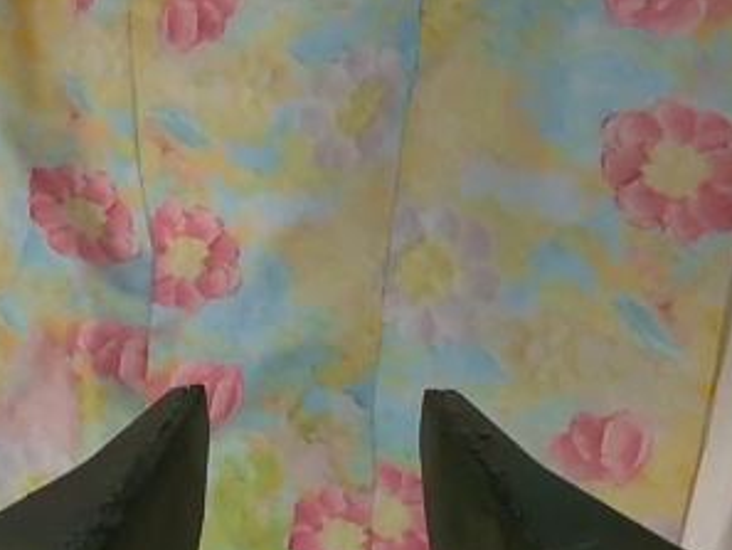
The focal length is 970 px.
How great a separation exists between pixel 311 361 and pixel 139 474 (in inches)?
10.33

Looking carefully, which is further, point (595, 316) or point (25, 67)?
point (25, 67)

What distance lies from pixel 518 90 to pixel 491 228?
0.047 metres

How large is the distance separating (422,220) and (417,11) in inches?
3.10

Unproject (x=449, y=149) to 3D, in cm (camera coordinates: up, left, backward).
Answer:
(4.5, -2.8, -33.9)

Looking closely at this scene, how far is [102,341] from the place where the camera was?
0.390 m

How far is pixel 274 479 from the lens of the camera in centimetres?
37.1

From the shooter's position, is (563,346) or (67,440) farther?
(67,440)

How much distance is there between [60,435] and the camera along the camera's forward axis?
15.76 inches

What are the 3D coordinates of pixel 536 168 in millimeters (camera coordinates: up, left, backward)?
(37, -56, -333)

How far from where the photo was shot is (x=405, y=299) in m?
0.346

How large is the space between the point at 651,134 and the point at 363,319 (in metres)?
0.118

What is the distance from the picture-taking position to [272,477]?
371 mm

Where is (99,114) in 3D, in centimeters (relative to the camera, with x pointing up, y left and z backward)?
(6.8, 11.2, -39.9)

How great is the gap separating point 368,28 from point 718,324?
0.545 ft

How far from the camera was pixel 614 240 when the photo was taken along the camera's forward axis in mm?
329

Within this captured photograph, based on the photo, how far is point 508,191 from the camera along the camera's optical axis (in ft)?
1.096

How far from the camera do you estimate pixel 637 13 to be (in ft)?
1.081

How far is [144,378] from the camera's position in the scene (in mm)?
393

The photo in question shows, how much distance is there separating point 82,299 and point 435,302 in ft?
0.491
